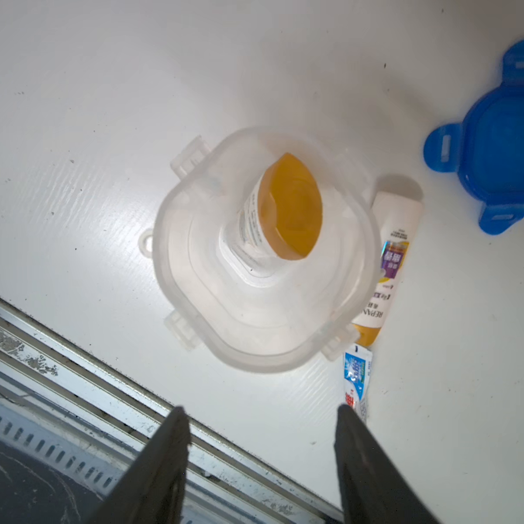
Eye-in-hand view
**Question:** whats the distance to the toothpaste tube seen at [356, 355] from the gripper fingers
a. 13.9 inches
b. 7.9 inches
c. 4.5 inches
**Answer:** b

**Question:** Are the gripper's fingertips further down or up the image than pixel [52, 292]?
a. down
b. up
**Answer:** a

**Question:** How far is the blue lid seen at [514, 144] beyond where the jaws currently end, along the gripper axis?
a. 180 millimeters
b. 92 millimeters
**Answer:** a

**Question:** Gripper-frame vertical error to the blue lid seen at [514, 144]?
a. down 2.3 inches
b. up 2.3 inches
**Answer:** b

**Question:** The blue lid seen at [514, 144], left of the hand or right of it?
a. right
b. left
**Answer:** a

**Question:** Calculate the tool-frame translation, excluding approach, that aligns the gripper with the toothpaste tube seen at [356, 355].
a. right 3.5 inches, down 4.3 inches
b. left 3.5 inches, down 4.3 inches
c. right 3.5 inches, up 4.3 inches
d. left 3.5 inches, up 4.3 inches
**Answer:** a

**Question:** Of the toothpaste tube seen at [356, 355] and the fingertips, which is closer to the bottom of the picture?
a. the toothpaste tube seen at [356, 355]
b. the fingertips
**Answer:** b

